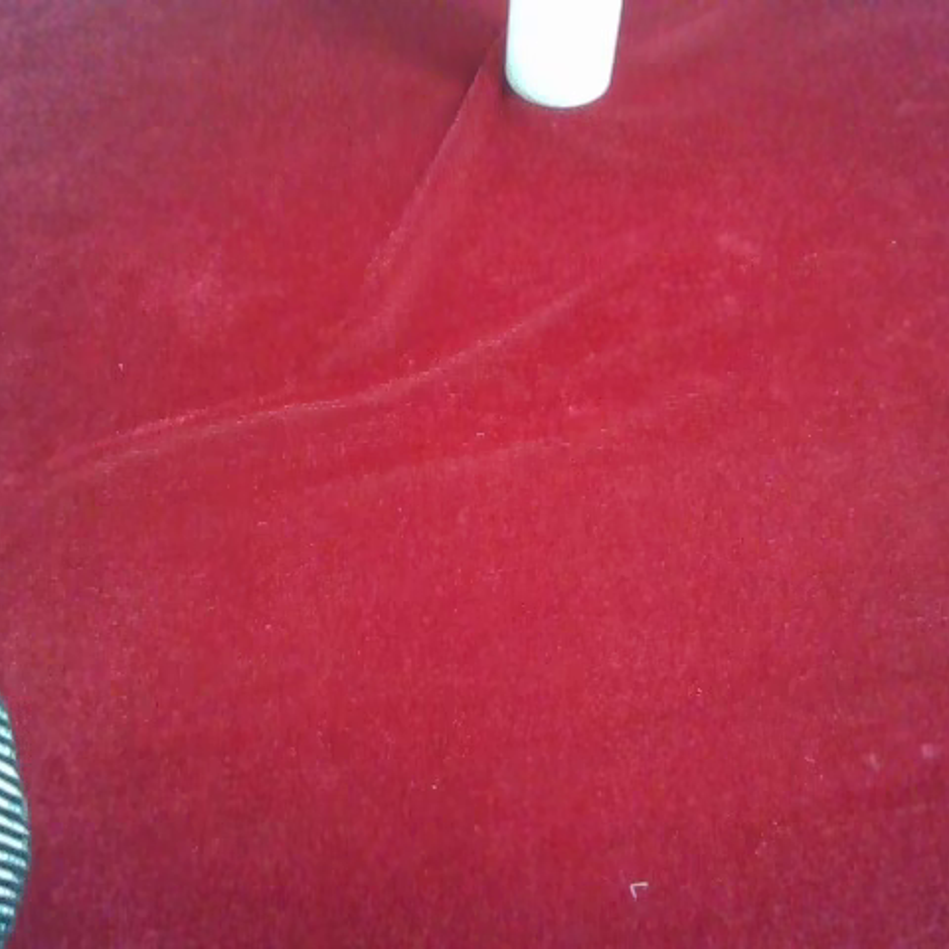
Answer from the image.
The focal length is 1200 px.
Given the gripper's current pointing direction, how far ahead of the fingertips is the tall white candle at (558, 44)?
0.447 m.
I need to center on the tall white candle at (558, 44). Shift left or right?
Right.
